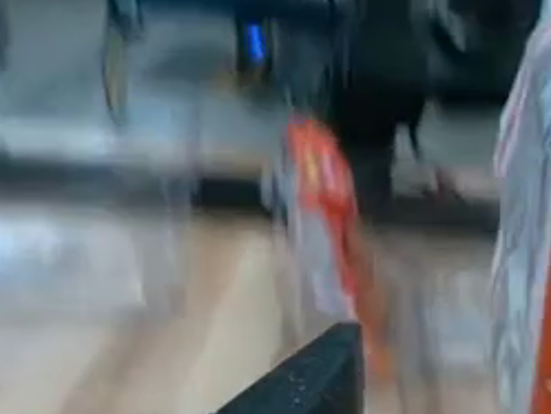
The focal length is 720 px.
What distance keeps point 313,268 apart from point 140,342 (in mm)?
121

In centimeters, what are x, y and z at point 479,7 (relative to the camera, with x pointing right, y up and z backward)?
(7.4, 7.2, -25.3)

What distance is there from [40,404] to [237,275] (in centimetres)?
17.2

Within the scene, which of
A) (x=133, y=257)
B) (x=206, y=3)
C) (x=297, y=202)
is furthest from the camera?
(x=206, y=3)

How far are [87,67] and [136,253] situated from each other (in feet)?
11.848

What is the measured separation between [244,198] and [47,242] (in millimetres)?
158

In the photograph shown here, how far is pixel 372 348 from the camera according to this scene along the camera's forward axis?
418 mm

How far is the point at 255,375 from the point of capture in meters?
0.422

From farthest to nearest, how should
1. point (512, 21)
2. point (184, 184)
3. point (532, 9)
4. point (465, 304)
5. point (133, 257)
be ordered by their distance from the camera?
point (184, 184) > point (133, 257) > point (465, 304) > point (512, 21) > point (532, 9)

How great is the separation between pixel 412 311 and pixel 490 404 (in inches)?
4.05

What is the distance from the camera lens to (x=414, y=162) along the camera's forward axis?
685 mm

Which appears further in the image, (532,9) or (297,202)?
(297,202)

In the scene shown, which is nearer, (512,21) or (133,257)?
(512,21)

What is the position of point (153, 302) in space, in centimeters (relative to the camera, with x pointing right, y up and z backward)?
(-7.7, -6.3, -49.5)

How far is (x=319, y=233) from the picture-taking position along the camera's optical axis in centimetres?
39.1

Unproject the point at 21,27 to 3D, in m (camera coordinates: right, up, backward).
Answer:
(-1.462, 1.055, -4.625)

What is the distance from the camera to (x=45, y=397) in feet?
1.319

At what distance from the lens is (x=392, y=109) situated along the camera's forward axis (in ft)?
1.879

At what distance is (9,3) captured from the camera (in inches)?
192.80

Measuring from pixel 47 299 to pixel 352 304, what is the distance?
204mm

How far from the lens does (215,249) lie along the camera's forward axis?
0.567 m

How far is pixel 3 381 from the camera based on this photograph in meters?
0.413
